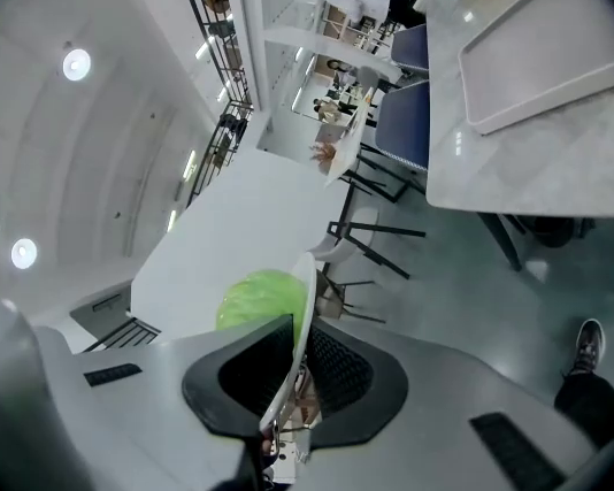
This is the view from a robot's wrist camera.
The surface at 434,167 and the surface at 437,215 are 37 inches apart.
distance from the surface at 338,350 to the surface at 422,222 is roughly 53 inches
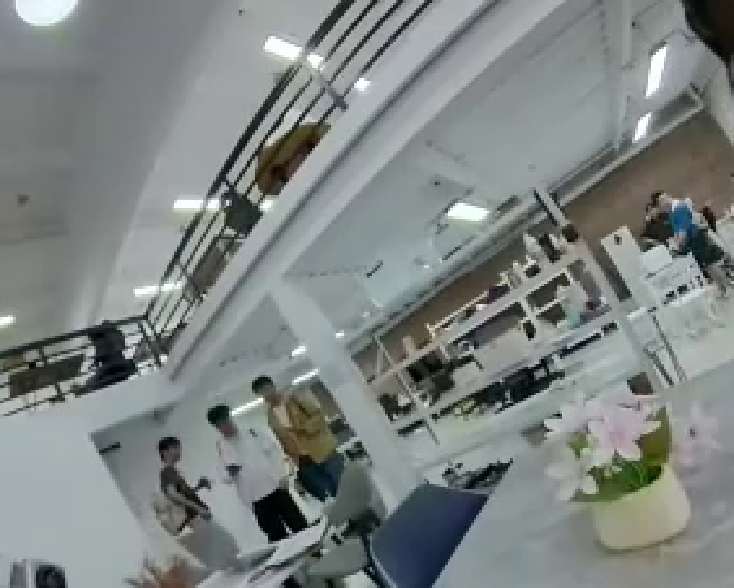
The surface at 339,180 and the surface at 433,97 are 35 inches apart.
distance from the surface at 568,238 to the surface at 274,183 is roughly 101 inches
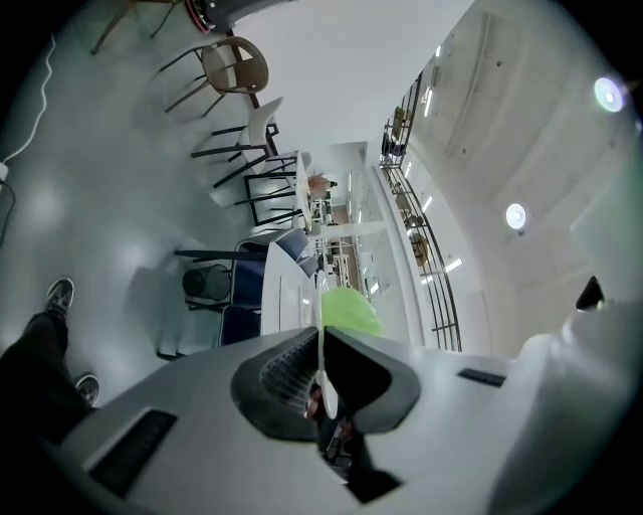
The surface at 291,323 and the surface at 443,345 are 151 inches apart.
distance from the surface at 273,359 to the surface at 431,211 is roughly 222 inches
